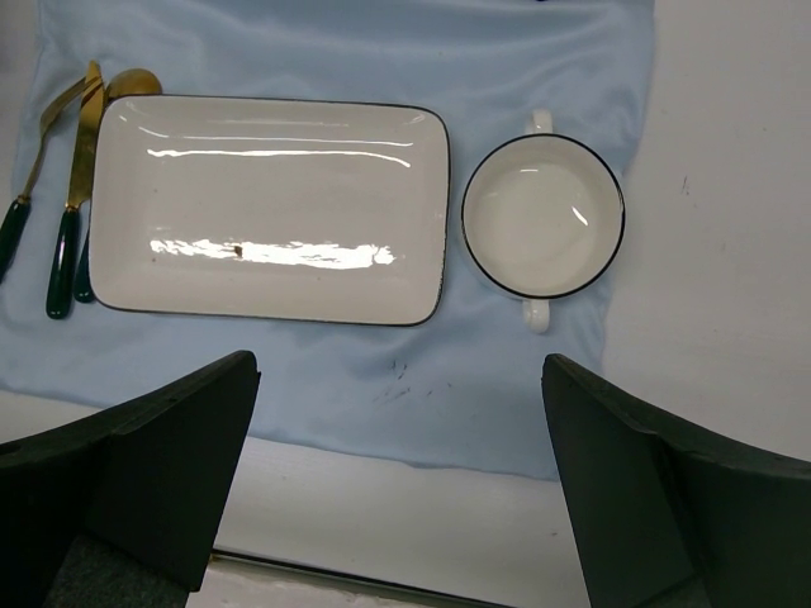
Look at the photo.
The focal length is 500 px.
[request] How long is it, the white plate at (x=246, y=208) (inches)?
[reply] About 9.8 in, I think.
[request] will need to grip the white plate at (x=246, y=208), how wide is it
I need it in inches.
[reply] Roughly 6.0 in.
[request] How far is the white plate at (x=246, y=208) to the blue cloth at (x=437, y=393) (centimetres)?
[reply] They're about 19.5 cm apart.
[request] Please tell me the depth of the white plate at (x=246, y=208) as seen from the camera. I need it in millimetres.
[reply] The camera is 362 mm from the white plate at (x=246, y=208).
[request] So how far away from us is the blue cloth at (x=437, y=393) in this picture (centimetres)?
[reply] About 36.8 cm from the camera.
